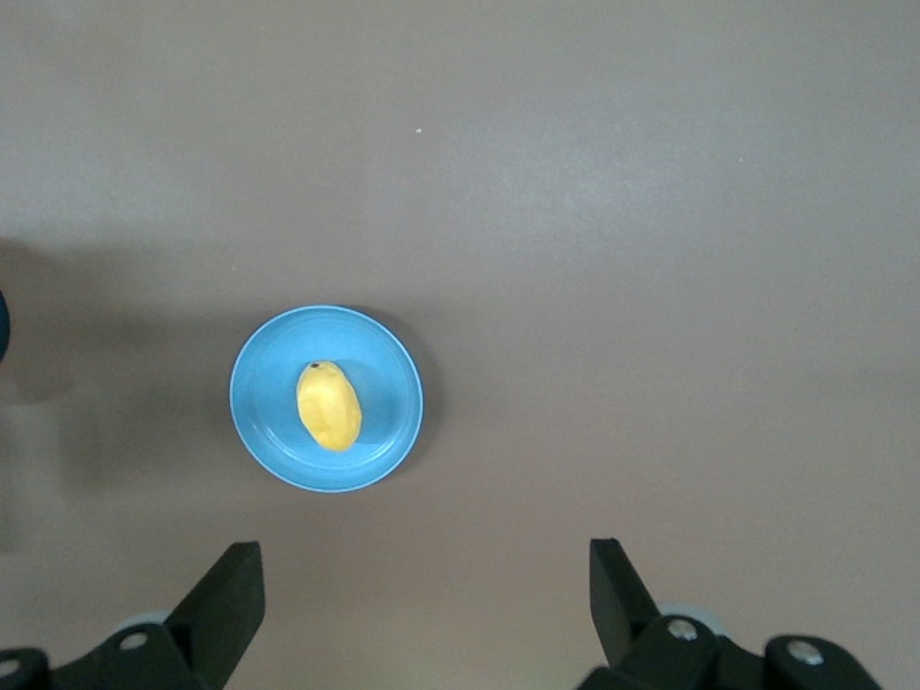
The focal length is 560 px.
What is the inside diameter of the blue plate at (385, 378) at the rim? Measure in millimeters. 185 millimeters
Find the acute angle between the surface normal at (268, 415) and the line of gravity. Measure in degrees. 8 deg
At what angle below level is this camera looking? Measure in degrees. 80 deg
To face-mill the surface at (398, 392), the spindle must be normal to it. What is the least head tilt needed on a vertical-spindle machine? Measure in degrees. 16 deg
